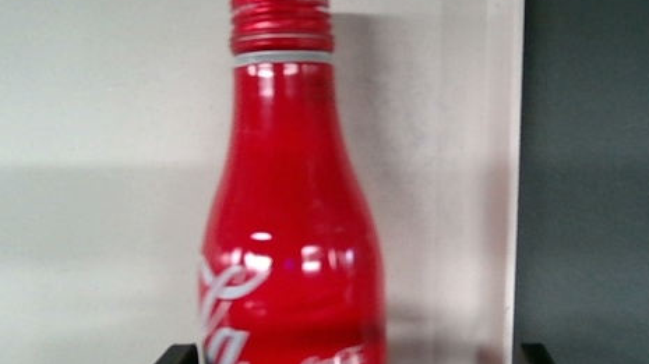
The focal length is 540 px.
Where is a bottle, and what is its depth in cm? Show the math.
Position in the image: (291, 265)
Opposite edges: (203, 245), (375, 239)
Size in the image = sqrt((375 - 203)^2 + (245 - 239)^2) = 172 px
Real size: about 4.5 cm
Distance from the camera = focal length * real size / size in the image = 540 * 4.5 / 172 = 14.1 cm
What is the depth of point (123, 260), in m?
0.182
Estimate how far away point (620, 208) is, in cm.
18.3
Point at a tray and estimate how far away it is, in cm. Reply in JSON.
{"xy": [83, 85], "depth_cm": 17.7}
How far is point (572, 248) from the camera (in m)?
0.184
